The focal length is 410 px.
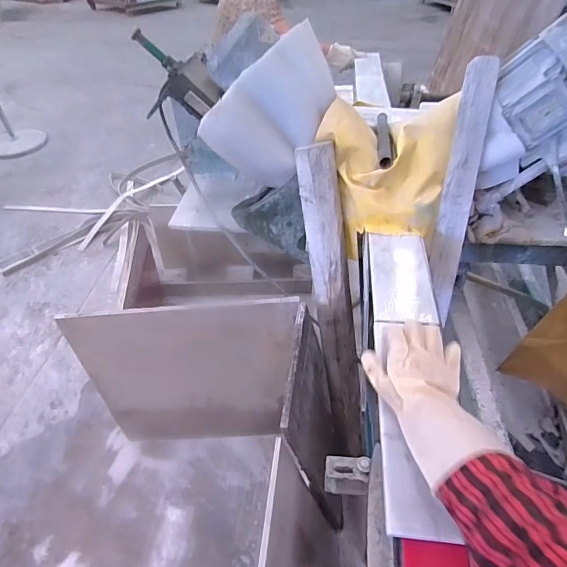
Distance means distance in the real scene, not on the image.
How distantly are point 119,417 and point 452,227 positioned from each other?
1053 mm

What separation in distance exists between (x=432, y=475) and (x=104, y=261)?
1.883m

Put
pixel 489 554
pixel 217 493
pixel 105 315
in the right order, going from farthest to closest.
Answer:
pixel 217 493, pixel 105 315, pixel 489 554

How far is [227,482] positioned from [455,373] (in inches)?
35.70

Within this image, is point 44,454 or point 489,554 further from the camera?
point 44,454

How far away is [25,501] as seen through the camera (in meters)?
1.199

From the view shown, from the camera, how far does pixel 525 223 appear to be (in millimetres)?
913

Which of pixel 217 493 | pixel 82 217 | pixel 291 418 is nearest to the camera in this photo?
pixel 291 418

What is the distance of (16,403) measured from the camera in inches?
56.01

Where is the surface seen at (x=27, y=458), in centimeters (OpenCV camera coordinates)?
(-79.9, 54.7, 128.4)

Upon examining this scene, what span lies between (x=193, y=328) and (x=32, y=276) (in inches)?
50.91

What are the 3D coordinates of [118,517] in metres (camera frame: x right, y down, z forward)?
(-0.464, 0.657, 1.155)

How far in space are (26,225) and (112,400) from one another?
4.894ft

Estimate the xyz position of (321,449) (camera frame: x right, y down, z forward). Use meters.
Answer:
(0.099, 0.431, 1.066)

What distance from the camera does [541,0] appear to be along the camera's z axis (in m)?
1.853

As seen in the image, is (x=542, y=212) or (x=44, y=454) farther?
(x=44, y=454)

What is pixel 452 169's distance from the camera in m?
0.818

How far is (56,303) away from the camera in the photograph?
1778mm

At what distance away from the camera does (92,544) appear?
1110 mm

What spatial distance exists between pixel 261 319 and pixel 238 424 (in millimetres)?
452

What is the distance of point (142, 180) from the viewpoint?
245.6 cm

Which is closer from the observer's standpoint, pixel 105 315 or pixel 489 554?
pixel 489 554

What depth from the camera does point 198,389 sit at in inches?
46.37
